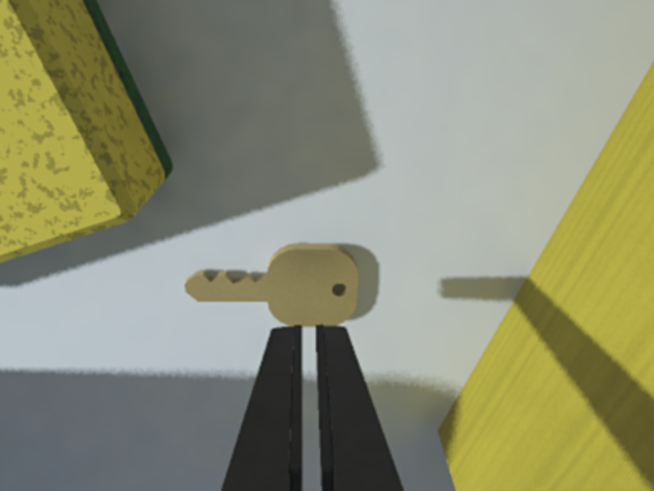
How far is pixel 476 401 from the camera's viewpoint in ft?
0.453

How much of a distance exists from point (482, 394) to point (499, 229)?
47mm

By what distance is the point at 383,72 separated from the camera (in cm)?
10.5

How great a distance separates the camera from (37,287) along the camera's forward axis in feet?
0.417

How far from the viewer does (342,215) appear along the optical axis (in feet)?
0.396

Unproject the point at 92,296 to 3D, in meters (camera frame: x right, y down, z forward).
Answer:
(-0.064, 0.014, 0.129)

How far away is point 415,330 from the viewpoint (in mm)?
137

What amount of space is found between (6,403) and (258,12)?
135 mm

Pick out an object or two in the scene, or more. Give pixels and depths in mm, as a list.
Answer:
- key (290, 285): 125 mm

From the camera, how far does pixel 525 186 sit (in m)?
0.119

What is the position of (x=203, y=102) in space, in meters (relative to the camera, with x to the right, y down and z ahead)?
(-0.028, -0.033, 0.107)

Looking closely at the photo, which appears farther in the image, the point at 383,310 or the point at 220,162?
the point at 383,310

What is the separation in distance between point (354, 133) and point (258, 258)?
0.041 metres

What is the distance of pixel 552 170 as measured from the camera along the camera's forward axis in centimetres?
11.7

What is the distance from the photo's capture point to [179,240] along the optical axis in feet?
0.401
